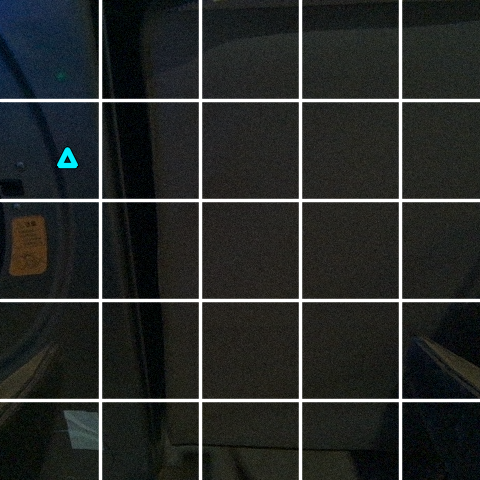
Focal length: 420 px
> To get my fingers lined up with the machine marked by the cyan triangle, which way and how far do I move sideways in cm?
Around 9.9cm left.
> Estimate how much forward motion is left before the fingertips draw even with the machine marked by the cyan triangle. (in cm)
The machine marked by the cyan triangle is 22.1cm ahead.
